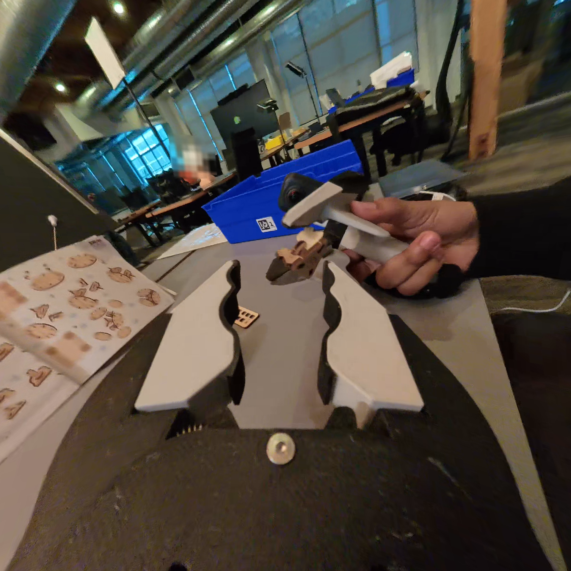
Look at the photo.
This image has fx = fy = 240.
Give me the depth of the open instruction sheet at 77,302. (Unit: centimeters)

33.8 centimeters

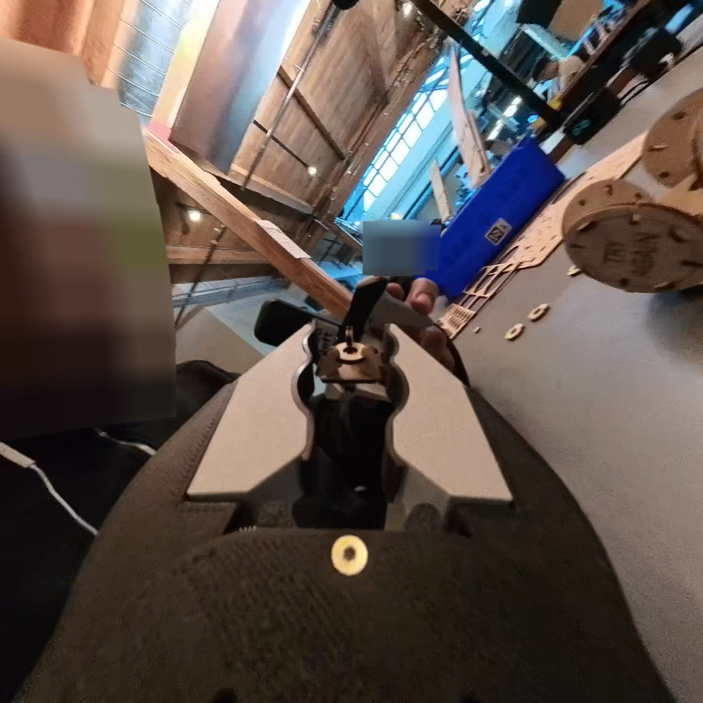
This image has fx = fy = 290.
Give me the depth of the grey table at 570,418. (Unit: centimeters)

14.5 centimeters

